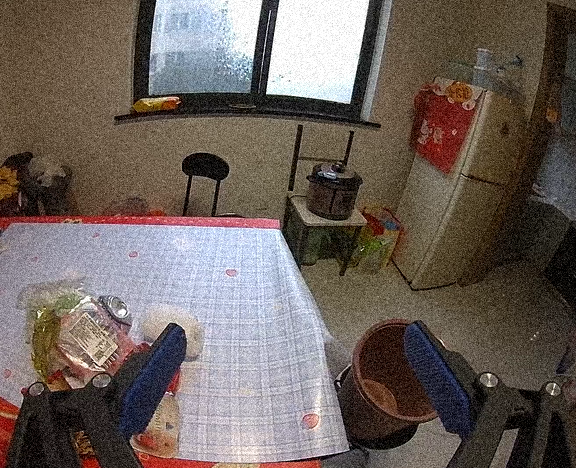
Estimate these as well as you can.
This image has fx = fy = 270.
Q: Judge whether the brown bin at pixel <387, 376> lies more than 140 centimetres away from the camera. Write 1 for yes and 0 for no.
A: 0
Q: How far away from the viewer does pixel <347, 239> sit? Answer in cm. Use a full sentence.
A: The estimated depth of pixel <347, 239> from the camera is 167 centimetres.
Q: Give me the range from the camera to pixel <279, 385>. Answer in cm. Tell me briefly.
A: The camera is separated from pixel <279, 385> by 39 centimetres.
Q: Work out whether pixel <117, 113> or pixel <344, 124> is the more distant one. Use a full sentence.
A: Of pixel <117, 113> and pixel <344, 124>, the one farther from the camera is pixel <344, 124>.
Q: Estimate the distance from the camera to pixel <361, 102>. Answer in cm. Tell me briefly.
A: Pixel <361, 102> appears at a camera distance of 159 centimetres.
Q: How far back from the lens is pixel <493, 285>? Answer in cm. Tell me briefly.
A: The distance between the lens and pixel <493, 285> is 182 centimetres.
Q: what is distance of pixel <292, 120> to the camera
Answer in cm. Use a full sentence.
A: The estimated depth of pixel <292, 120> from the camera is 145 centimetres.
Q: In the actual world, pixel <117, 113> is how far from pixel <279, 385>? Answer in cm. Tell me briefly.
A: The Euclidean distance from pixel <117, 113> to pixel <279, 385> measures 149 centimetres.
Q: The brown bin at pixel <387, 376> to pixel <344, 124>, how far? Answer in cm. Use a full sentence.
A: distance from the brown bin at pixel <387, 376> to pixel <344, 124> is roughly 139 centimetres
